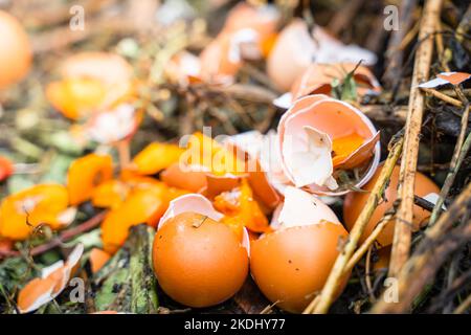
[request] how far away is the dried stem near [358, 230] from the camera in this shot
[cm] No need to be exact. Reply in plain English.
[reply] The z-distance from the camera to the dried stem near [358, 230] is 30 centimetres.
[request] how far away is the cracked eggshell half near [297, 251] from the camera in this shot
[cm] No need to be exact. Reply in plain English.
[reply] The z-distance from the camera to the cracked eggshell half near [297, 251] is 30 centimetres.
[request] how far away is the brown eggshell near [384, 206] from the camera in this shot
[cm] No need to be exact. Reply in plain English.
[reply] The z-distance from the camera to the brown eggshell near [384, 206] is 32 centimetres.
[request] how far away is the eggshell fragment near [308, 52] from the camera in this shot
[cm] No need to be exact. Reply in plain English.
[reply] The z-distance from the camera to the eggshell fragment near [308, 52] is 42 centimetres.
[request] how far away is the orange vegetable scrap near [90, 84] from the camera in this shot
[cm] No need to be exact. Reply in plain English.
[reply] The z-distance from the camera to the orange vegetable scrap near [90, 84] is 48 centimetres.
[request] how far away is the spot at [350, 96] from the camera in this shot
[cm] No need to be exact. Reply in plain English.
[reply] The z-distance from the camera to the spot at [350, 96] is 36 centimetres.
